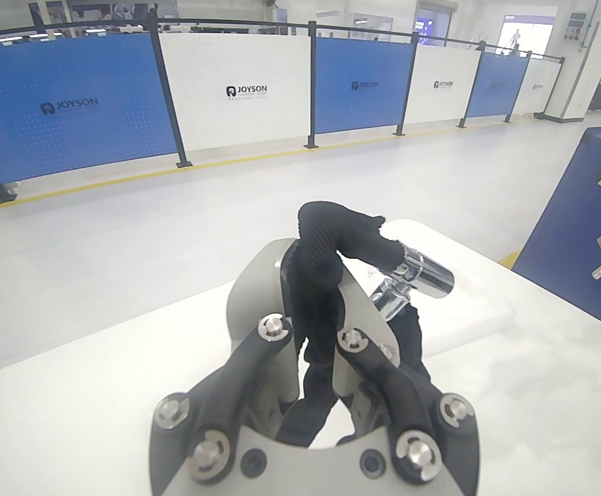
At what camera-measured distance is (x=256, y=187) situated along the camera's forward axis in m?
2.623

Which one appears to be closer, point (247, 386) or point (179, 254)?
point (247, 386)

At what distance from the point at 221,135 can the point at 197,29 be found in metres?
0.923

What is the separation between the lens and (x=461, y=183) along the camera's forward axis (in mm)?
2715

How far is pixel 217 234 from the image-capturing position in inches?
77.80

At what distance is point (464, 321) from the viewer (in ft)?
1.428

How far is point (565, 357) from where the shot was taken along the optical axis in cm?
39.4

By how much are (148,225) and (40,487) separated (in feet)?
6.544

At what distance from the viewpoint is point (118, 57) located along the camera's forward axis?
7.824 feet

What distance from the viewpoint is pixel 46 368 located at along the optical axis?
405mm

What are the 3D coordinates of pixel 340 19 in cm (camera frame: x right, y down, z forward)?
(64.8, -372.9, 468.7)

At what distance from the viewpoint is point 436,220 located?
83.97 inches

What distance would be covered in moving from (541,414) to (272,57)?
11.222 ft

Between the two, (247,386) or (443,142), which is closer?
(247,386)

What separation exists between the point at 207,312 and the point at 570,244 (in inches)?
51.26

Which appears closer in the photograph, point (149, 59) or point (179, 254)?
point (179, 254)

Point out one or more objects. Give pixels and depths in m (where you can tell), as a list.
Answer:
- cylinder (426, 274): 0.139 m
- cable (328, 247)

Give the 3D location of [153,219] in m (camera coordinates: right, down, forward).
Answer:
(-1.091, -0.209, 2.146)
